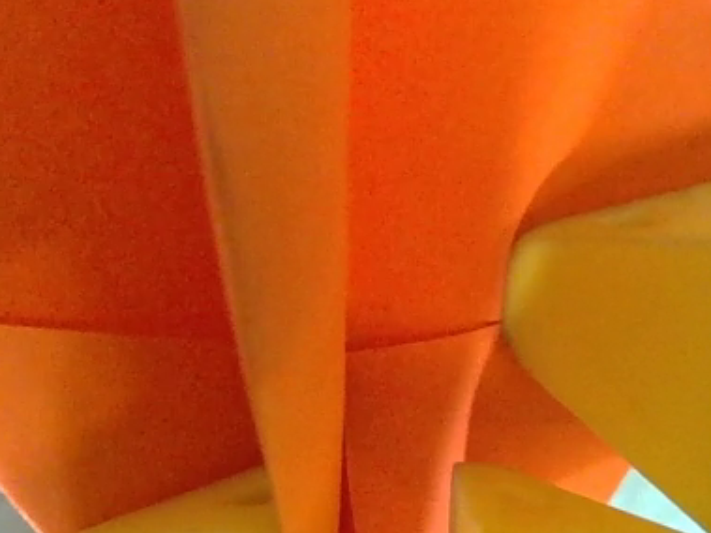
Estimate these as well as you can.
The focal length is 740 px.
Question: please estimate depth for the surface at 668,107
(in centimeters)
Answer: 8.6

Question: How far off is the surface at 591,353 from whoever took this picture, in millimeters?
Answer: 77

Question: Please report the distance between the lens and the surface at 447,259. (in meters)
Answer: 0.085

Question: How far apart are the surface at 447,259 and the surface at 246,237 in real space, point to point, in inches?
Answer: 1.1

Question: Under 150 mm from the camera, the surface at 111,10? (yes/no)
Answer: yes

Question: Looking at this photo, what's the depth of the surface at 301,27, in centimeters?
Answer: 6.4

